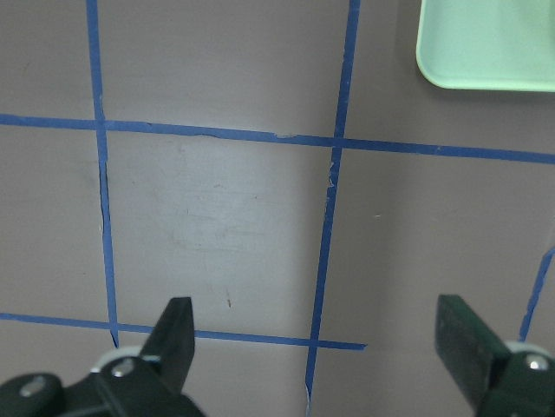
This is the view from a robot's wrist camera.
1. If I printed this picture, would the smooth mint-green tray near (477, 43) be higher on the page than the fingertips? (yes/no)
Yes
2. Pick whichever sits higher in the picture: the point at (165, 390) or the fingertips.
The fingertips
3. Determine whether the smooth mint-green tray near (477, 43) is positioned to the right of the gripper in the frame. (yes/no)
Yes
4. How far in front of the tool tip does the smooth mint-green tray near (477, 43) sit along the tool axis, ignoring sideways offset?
Approx. 25.0cm
